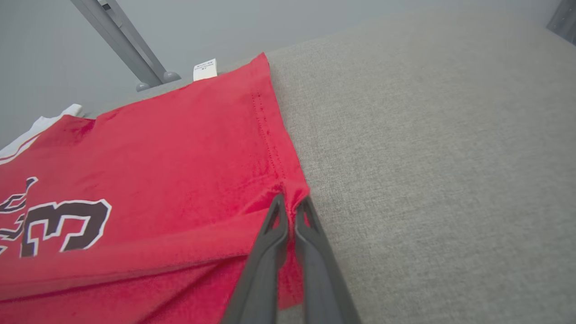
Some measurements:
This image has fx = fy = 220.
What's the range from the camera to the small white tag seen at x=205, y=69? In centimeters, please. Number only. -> 24.4
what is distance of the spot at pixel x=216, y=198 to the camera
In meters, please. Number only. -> 0.140
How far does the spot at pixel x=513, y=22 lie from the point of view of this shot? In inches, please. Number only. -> 7.7
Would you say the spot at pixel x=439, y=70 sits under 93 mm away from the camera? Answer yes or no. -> no
